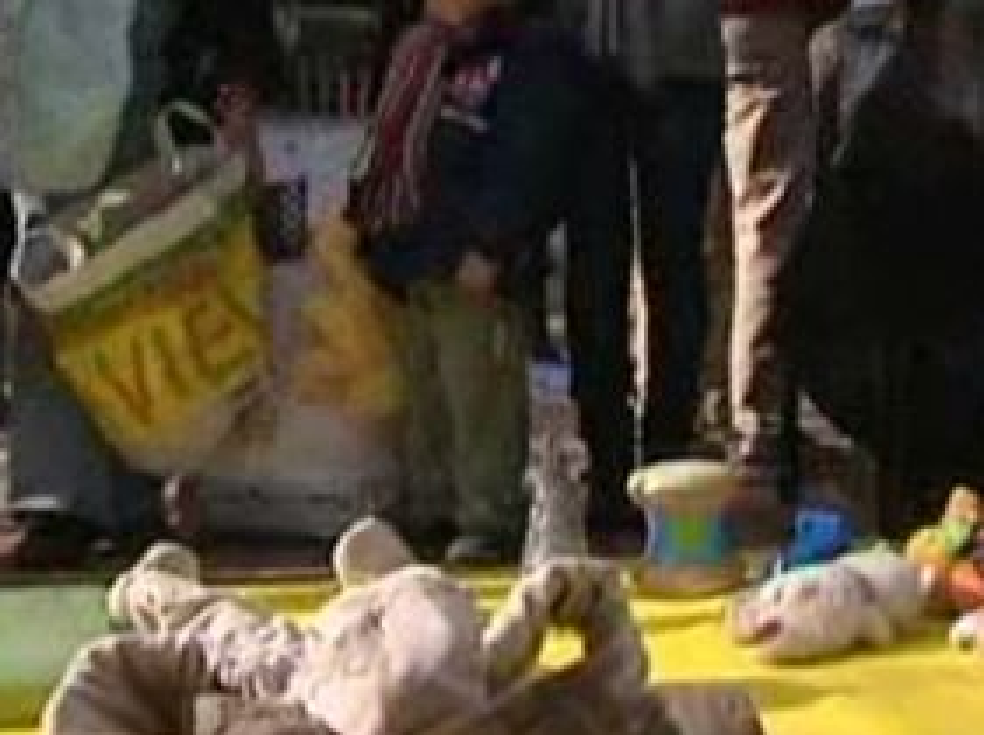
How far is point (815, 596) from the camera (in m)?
2.797
